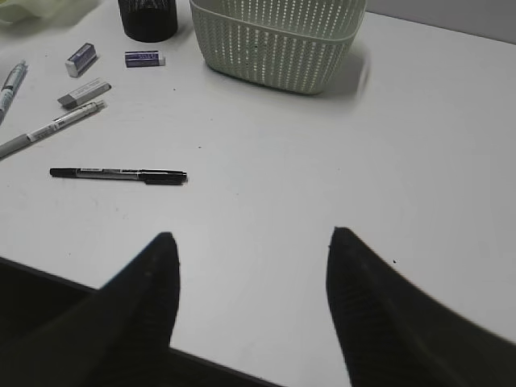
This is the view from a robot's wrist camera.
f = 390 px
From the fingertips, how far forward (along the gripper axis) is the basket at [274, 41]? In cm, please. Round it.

approximately 38 cm

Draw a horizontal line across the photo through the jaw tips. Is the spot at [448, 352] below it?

yes

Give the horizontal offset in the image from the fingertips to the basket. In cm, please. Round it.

right by 3 cm

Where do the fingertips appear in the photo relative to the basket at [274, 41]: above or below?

below

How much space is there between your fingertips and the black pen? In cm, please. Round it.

approximately 32 cm

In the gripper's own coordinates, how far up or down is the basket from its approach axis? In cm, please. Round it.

up by 3 cm

